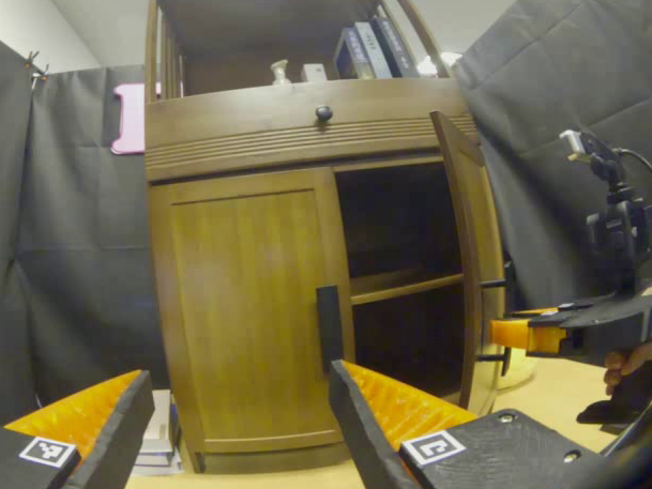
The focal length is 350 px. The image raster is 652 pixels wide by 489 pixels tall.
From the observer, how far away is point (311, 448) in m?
0.559

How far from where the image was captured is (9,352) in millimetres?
675

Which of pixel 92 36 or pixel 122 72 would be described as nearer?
pixel 122 72

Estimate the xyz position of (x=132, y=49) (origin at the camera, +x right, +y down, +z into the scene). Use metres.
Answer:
(-1.314, -1.596, 1.786)

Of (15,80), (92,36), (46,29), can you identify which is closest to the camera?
(15,80)

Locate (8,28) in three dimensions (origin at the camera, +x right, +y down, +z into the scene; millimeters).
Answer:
(-1414, -1149, 744)

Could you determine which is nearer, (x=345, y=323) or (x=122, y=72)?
(x=345, y=323)

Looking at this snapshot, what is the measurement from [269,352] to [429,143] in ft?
1.598

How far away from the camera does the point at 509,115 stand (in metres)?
1.065

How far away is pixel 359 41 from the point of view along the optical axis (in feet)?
2.410

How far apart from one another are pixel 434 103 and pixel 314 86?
23.7cm

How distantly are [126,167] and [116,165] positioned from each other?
0.044 m

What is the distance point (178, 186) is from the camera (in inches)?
19.01

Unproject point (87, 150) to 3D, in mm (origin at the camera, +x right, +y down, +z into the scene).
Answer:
(-868, -387, 991)

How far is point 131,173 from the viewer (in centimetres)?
104.2

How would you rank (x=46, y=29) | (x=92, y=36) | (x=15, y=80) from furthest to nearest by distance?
(x=92, y=36) > (x=46, y=29) > (x=15, y=80)

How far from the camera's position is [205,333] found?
1.631 ft

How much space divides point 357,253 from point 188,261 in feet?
1.695

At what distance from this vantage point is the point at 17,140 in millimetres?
832

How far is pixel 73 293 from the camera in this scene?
2.990 ft

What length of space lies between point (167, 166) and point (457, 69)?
1345mm

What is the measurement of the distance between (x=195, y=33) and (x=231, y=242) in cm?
77.2
